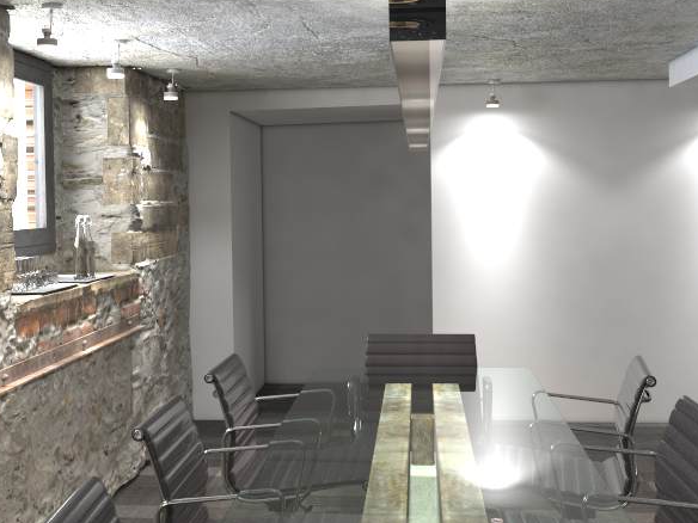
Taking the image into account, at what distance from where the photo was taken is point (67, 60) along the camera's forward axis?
5.27 m

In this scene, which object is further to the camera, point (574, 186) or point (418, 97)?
point (574, 186)

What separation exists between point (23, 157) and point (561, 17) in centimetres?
257

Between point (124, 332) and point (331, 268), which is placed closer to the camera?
point (124, 332)

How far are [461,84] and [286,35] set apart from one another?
91.9 inches

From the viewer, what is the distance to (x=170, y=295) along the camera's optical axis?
20.9ft

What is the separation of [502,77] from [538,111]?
46cm

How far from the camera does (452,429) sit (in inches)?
131

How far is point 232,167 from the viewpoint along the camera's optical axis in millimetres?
6904

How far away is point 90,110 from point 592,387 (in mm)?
3531

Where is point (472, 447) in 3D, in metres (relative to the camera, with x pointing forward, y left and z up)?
(3.08, -0.36, -0.53)

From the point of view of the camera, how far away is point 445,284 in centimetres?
679

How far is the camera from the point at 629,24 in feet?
14.7

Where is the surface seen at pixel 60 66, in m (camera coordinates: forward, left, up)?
(5.47, 1.51, 1.02)

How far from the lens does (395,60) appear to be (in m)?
1.53

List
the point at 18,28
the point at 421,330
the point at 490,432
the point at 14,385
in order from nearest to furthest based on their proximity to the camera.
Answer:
the point at 490,432 < the point at 14,385 < the point at 18,28 < the point at 421,330

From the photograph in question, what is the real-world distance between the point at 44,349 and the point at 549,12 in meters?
2.39

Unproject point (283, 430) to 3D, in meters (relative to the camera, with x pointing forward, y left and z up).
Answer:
(3.32, 0.20, -0.53)

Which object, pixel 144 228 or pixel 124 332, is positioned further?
pixel 144 228

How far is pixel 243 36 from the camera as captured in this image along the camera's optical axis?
15.1ft

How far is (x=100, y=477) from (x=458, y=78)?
3133 millimetres

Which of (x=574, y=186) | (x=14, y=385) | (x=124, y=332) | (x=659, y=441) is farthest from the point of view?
(x=574, y=186)

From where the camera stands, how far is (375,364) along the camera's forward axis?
15.2 feet
